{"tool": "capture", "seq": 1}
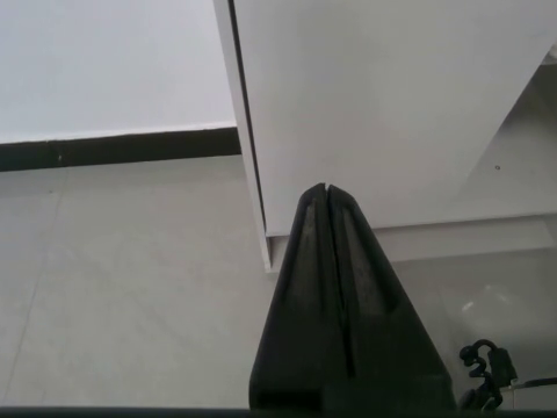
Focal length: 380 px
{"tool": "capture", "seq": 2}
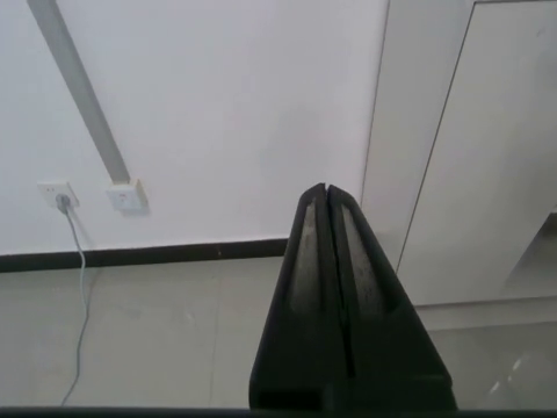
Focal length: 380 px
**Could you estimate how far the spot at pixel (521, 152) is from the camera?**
0.447m

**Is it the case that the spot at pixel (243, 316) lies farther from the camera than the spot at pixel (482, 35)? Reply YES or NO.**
YES

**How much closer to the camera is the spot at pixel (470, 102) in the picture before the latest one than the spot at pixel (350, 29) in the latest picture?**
0.285m

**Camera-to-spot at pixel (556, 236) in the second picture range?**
0.771m

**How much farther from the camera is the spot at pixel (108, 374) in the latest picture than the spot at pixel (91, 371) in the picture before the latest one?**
0.272m

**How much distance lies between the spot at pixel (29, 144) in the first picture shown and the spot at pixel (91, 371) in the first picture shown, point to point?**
0.355m

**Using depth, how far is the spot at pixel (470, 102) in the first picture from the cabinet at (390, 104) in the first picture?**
0.064m

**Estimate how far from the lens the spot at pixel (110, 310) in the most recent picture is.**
0.839m

